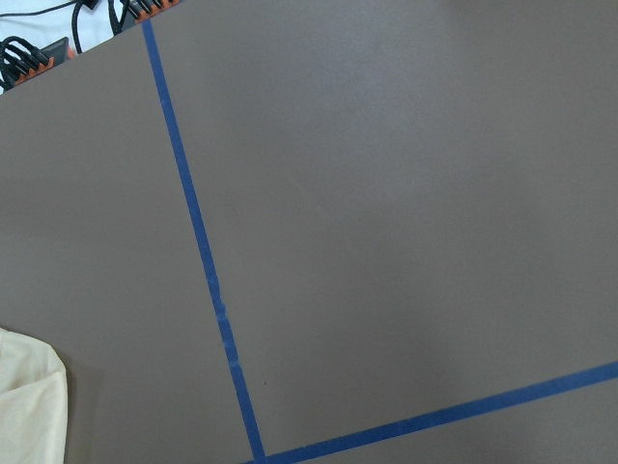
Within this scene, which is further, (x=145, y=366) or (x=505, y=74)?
(x=145, y=366)

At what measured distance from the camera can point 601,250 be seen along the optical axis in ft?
1.000

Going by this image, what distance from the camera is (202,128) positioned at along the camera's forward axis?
1.289 feet

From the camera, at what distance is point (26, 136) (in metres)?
0.440

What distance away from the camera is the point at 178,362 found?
371 millimetres

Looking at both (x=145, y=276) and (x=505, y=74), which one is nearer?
(x=505, y=74)

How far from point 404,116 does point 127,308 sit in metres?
0.284

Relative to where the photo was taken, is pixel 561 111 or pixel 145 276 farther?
pixel 145 276

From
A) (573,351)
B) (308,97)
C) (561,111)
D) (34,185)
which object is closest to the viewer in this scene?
(573,351)

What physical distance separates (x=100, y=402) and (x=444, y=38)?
416mm

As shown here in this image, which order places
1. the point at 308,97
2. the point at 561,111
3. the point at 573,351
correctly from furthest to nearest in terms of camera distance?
the point at 308,97, the point at 561,111, the point at 573,351

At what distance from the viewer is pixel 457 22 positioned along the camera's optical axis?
1.144 feet

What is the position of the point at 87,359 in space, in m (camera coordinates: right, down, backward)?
(-0.197, 0.113, -0.394)

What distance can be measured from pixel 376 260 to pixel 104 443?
278mm

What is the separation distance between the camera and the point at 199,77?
400 millimetres

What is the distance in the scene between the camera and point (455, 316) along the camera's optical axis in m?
0.323

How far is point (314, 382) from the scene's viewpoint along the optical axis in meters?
0.341

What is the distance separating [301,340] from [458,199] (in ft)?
0.526

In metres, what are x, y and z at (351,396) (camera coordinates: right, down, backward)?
(0.031, 0.124, -0.333)

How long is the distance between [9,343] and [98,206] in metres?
0.150

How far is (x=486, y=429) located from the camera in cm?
30.8

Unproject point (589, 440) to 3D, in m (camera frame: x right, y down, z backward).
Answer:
(0.184, 0.138, -0.292)

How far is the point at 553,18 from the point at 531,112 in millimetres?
74
